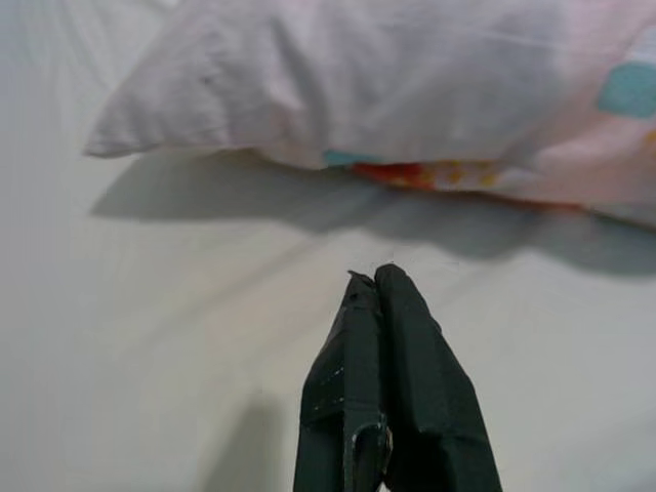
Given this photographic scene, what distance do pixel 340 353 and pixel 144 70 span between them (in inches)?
8.39

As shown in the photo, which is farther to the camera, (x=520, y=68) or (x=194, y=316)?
(x=194, y=316)

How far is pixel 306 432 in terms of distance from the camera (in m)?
0.067

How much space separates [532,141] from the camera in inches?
7.12

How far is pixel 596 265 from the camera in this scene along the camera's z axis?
0.225 m

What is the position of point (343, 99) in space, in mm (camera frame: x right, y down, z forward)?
(5, -68, 193)

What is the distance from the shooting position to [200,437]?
0.201m

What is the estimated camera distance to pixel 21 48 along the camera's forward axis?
0.444 metres

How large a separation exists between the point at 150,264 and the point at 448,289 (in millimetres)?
183

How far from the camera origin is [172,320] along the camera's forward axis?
0.239 metres

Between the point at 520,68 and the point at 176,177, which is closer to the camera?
the point at 520,68

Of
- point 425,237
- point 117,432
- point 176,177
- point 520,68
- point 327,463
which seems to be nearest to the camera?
point 327,463

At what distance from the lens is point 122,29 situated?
17.46 inches

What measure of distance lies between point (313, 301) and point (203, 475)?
3.92 inches

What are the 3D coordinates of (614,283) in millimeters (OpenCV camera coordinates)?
(148, 20, 219)

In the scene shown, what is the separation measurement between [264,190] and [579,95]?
0.187 m

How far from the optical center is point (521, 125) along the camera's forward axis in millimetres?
177

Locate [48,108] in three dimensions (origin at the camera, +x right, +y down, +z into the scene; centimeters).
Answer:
(-25.9, -12.5, 37.5)

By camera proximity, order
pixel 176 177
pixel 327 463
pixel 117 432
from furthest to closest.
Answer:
pixel 176 177
pixel 117 432
pixel 327 463

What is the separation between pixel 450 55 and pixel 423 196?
0.330 ft

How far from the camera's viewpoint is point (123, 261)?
0.874 ft

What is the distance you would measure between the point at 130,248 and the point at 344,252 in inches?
5.56

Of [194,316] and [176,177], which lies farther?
[176,177]
